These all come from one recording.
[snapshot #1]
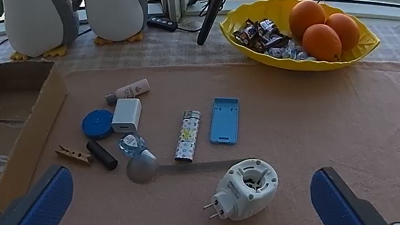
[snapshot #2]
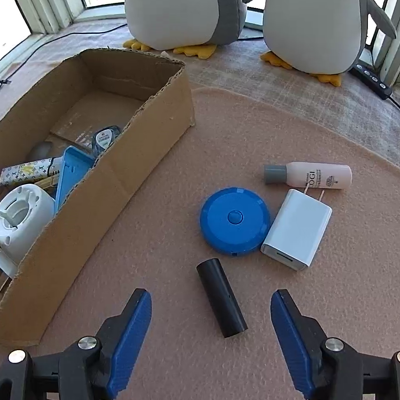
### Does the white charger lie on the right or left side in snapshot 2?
right

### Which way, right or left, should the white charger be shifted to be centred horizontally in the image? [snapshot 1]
right

